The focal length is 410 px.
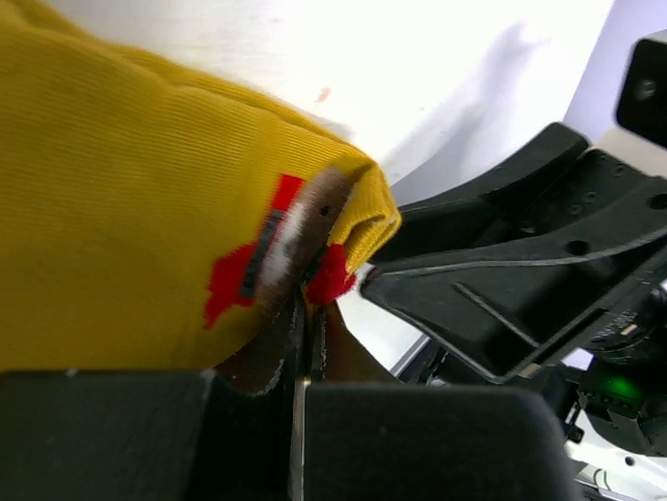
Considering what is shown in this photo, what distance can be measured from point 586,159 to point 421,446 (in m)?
0.200

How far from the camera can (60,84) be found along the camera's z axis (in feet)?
0.221

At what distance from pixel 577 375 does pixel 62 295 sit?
0.429 meters

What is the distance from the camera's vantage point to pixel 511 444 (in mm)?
31

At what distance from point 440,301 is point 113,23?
0.132 metres

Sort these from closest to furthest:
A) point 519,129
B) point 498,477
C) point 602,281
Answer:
1. point 498,477
2. point 602,281
3. point 519,129

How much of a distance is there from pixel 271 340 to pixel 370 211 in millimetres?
52

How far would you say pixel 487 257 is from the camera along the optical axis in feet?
0.491

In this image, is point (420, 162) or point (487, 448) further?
point (420, 162)

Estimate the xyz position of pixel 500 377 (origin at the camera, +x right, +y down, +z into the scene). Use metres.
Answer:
(0.073, 0.054, 0.175)

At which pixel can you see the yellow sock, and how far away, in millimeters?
(125, 209), 86 millimeters

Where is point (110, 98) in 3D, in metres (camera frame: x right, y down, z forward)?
(-0.040, -0.028, 0.074)

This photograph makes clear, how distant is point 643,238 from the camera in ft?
0.466

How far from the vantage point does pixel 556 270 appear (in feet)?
0.528

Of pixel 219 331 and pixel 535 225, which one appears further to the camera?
pixel 535 225

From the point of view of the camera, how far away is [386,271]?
0.477 ft

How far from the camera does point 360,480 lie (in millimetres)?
29

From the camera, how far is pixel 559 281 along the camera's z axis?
0.540ft
